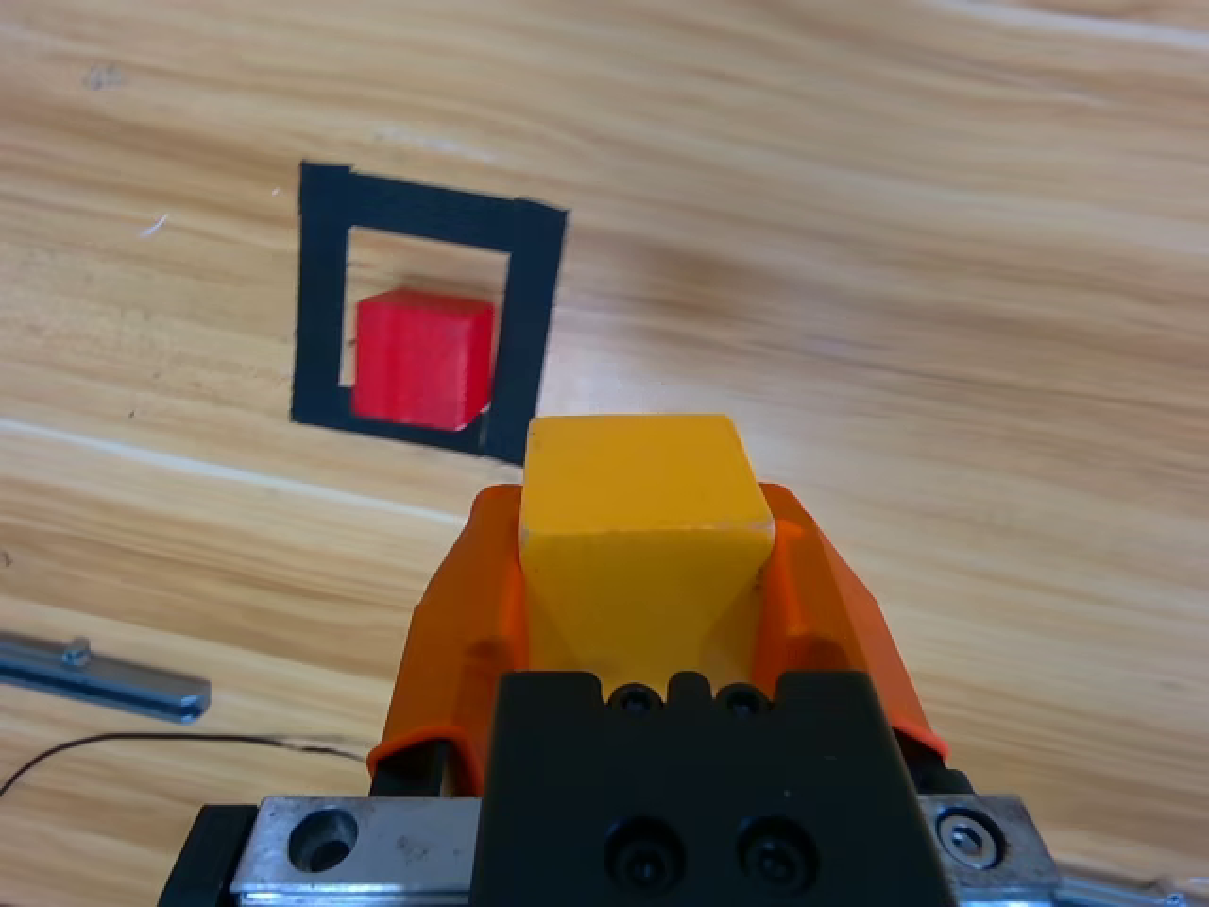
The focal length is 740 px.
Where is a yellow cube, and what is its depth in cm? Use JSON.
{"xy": [645, 509], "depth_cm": 12.0}
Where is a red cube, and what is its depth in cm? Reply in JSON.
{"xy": [422, 341], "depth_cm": 24.9}
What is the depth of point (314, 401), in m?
0.304
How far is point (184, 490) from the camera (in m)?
0.324
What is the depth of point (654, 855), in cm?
6.8
